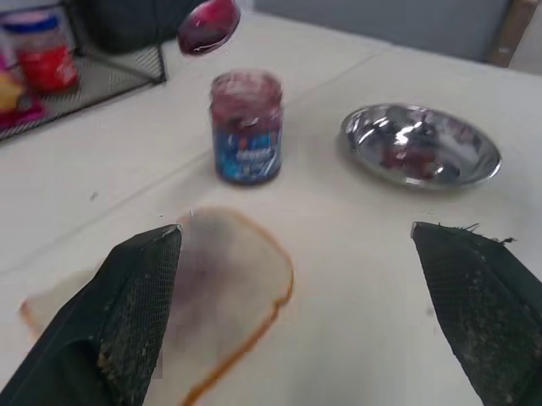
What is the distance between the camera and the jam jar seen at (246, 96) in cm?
24.3cm
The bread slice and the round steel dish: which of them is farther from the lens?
The round steel dish
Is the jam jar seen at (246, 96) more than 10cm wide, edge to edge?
No
